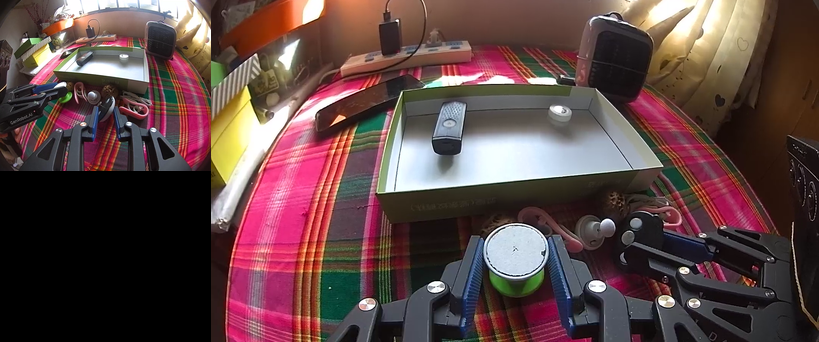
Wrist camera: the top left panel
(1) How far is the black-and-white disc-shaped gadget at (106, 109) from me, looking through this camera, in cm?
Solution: About 10.5 centimetres.
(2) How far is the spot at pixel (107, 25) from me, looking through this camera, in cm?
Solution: About 44.8 centimetres.
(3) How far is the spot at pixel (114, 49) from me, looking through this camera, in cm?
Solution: About 24.3 centimetres.
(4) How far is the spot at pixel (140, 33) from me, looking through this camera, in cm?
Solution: About 41.3 centimetres.
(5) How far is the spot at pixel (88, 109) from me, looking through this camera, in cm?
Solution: About 14.7 centimetres.
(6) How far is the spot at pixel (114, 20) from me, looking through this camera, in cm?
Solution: About 40.7 centimetres.
